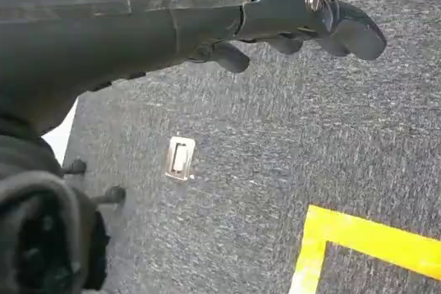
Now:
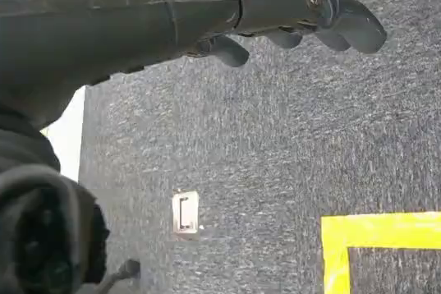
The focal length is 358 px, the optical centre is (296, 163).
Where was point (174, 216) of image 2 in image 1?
[168, 157]
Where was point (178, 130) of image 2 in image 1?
[189, 73]
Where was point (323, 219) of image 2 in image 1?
[311, 207]
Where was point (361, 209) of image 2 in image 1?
[350, 209]
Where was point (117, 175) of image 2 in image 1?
[120, 99]
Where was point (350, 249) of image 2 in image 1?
[328, 243]
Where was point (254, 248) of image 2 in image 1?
[238, 213]
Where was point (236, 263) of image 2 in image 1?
[217, 221]
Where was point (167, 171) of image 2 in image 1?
[170, 110]
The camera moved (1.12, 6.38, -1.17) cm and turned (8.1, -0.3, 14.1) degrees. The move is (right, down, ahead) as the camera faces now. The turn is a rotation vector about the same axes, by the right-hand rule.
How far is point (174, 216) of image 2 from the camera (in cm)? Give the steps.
Same point in image 1: (168, 157)
Lens distortion: small
Corrected for the turn = (168, 157) rotated by (-8.1, 0.3, -14.1) degrees = (177, 239)
Parallax in y = 239 − 216 = 23 px
Pixels from centre = 239 − 163 = 76 px
Depth = (focal length × move down − pixels from centre × move ahead) ÷ parallax = (358 × 6.38 − 76 × (-1.17)) ÷ 23 = (2284.04 − (-88.92)) ÷ 23 = 2372.96 ÷ 23 = 103.2 cm
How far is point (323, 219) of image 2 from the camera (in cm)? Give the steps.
Same point in image 1: (311, 207)
Lens distortion: small
Corrected for the turn = (311, 207) rotated by (-8.1, 0.3, -14.1) degrees = (330, 254)
Parallax in y = 254 − 219 = 35 px
Pixels from centre = 254 − 163 = 91 px
Depth = (focal length × move down − pixels from centre × move ahead) ÷ parallax = (358 × 6.38 − 91 × (-1.17)) ÷ 35 = (2284.04 − (-106.47)) ÷ 35 = 2390.51 ÷ 35 = 68.3 cm
